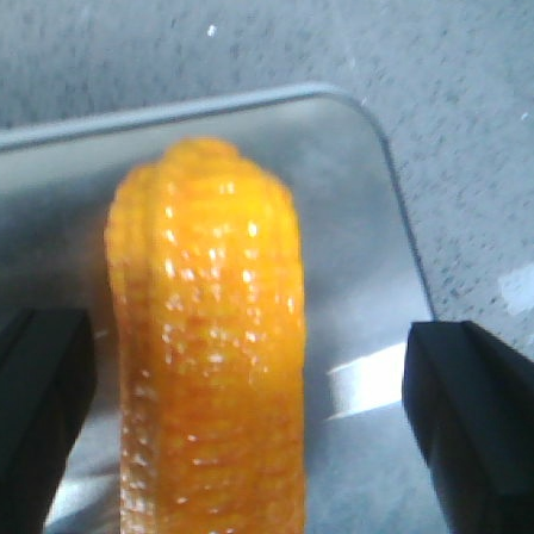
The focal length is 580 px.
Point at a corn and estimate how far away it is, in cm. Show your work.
Pixel: (204, 250)
Edges: (119, 342), (305, 333)
Size in pixels = sqrt((305 - 119)**2 + (342 - 333)**2) = 186 px
Actual size ~ 3.9 cm
Distance from the camera = focal length * actual size / size in pixels = 580 * 3.9 / 186 = 12.2 cm
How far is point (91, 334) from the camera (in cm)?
11.0
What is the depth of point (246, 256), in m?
0.117
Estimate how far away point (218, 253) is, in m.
0.115
